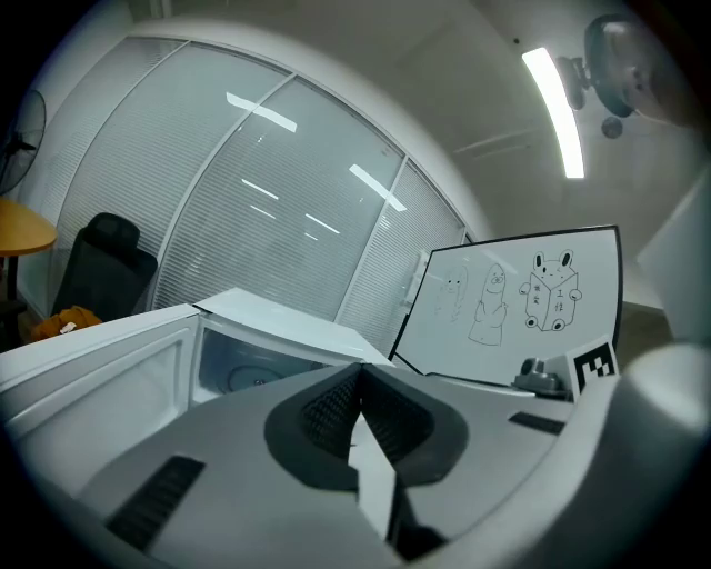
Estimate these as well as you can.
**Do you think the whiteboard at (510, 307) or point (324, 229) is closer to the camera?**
The whiteboard at (510, 307) is closest.

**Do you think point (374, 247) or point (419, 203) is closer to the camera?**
Point (374, 247) is closest.

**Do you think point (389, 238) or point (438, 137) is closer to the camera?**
Point (389, 238) is closest.

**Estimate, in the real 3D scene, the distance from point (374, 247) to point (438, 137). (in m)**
About 1.74 m apart.

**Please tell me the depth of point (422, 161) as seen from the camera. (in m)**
Roughly 1.44 m from the viewpoint.

